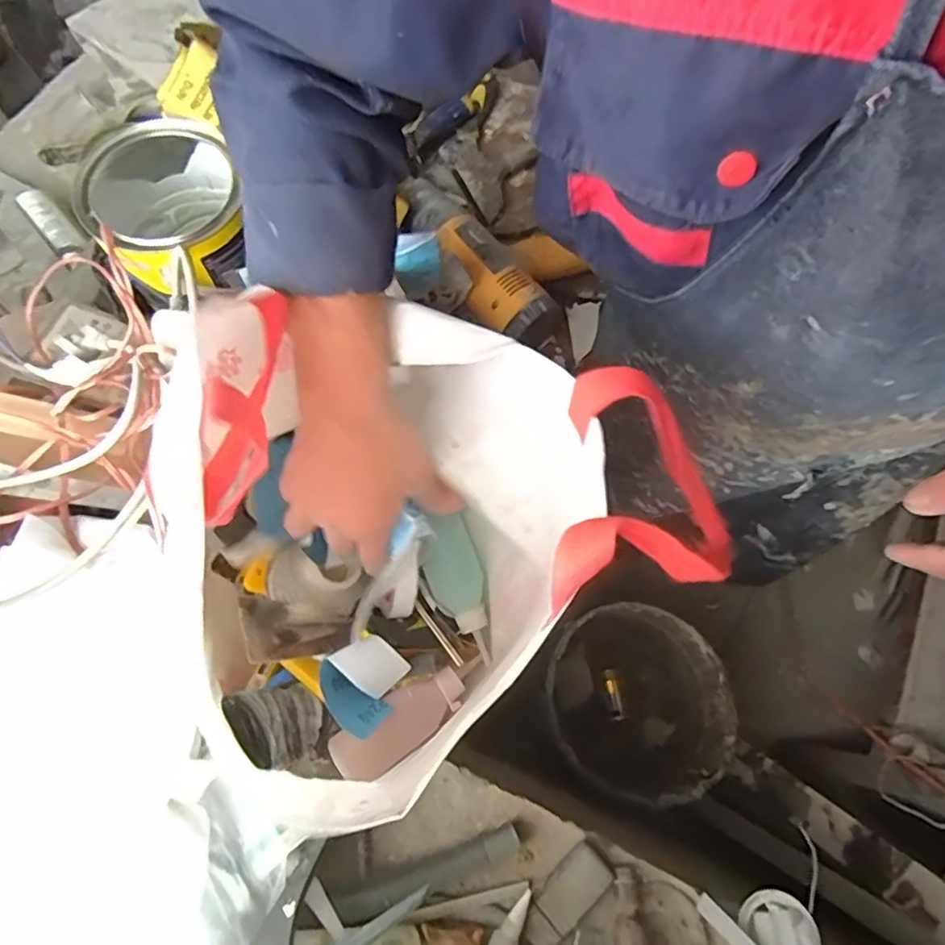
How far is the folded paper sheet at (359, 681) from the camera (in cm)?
44.4
